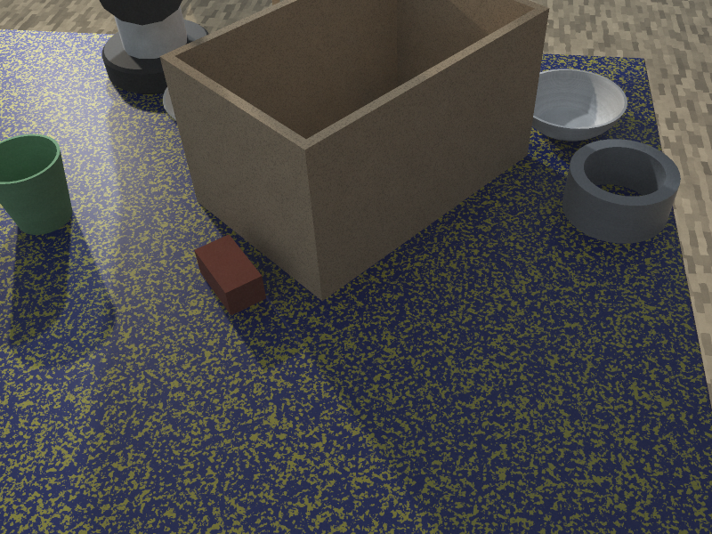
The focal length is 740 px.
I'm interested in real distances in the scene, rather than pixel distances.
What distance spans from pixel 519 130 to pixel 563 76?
0.141 m

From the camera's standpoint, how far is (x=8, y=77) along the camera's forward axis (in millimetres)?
975

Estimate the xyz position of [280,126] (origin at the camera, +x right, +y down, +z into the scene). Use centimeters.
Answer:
(-5.8, -10.9, 57.6)

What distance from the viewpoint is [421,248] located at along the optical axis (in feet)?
2.353

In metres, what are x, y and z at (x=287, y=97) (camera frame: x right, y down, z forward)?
(-0.072, -0.179, 0.783)

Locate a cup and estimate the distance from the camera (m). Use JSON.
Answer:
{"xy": [36, 193], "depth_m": 0.713}

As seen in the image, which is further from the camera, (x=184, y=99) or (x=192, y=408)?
(x=184, y=99)

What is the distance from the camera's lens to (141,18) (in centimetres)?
86.7

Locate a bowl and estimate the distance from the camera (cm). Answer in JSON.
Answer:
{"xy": [577, 104], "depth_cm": 86.2}

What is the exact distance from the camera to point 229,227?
75.1 cm

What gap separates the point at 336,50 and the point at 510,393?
1.369ft

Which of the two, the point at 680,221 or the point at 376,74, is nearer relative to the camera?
the point at 376,74

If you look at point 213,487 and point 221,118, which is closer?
point 213,487

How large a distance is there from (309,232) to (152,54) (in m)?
0.435

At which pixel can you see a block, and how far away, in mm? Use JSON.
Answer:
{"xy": [230, 274], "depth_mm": 662}

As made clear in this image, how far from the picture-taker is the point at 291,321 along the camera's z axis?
0.660 meters

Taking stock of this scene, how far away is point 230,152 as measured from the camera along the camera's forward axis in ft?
2.147

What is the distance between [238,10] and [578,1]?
1252 mm

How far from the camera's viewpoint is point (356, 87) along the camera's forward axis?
2.791 ft

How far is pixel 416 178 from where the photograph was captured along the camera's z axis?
68.0 centimetres
